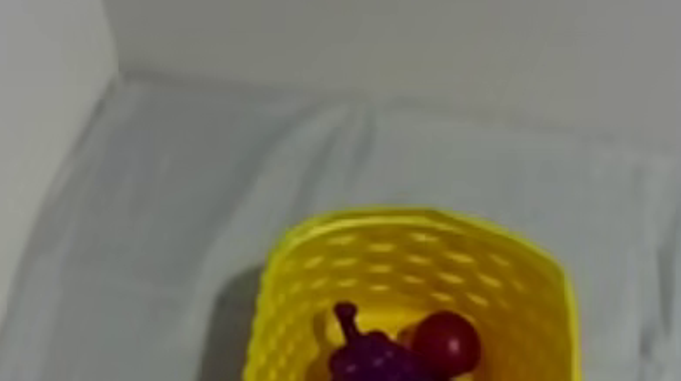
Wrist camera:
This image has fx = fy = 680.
Question: What's the range from the camera to the spot at [175, 232]? A rough figure will do.
Answer: Roughly 0.54m.

Question: Next, the distance between the spot at [183, 345] and the spot at [32, 124]. A rough figure will do.
Answer: I get 0.23m.

Question: Distance between the spot at [115, 173] and the spot at [175, 232] please
A rough figure will do.
Answer: It comes to 0.09m.

Question: What's the range from the camera to the spot at [303, 291]? A rough figure will do.
Answer: 0.44m, roughly.

Question: distance from camera to the spot at [183, 345]? A rough figure will do.
Answer: Maybe 0.48m.

